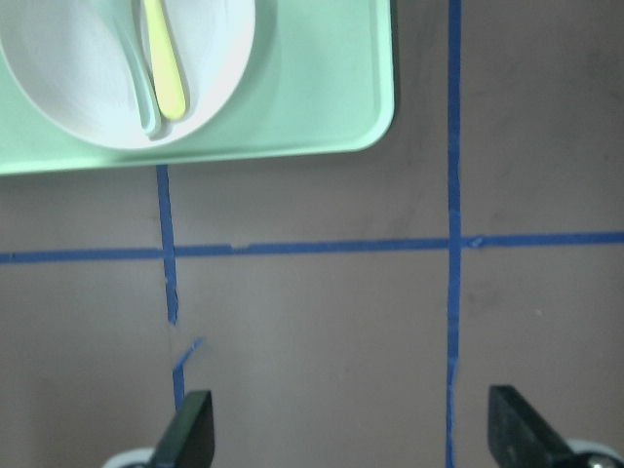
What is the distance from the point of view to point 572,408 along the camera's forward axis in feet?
1.309

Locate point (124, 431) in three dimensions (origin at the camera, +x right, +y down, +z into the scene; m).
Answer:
(-0.173, 0.179, 0.412)

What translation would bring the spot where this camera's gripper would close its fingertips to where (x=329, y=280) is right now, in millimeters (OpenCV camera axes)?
(1, -20, 227)

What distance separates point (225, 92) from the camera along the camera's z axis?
34.5 cm

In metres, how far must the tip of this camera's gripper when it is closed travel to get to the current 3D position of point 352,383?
0.252

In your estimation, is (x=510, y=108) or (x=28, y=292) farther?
(x=28, y=292)

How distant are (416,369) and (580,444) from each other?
0.165 m

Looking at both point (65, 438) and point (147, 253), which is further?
point (65, 438)

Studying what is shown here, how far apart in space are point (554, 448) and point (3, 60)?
44.7 centimetres

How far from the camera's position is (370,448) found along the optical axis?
40.9 centimetres

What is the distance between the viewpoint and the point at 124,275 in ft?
1.283

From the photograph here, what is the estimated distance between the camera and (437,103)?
0.364m

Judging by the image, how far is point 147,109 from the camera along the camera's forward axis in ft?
1.172

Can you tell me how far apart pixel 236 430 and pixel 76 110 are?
305mm

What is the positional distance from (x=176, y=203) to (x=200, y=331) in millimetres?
114

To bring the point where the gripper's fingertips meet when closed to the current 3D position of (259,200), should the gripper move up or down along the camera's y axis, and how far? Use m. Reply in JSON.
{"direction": "up", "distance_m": 0.087}

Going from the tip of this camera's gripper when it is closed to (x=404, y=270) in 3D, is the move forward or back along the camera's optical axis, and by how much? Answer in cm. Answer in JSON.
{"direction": "forward", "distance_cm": 22.5}

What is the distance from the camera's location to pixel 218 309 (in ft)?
1.291

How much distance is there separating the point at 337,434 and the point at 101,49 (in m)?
0.383

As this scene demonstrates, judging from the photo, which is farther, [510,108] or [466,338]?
[466,338]

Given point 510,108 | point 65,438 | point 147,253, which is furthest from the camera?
point 65,438

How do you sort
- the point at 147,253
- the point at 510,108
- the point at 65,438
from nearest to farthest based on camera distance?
the point at 510,108, the point at 147,253, the point at 65,438

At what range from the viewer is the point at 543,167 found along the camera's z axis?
370 millimetres

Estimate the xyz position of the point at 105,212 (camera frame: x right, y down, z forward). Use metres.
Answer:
(-0.176, -0.020, 0.383)

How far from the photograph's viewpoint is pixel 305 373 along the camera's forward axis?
1.313ft

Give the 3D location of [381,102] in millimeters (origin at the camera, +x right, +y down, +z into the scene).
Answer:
(54, -106, 360)

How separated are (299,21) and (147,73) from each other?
0.419 feet
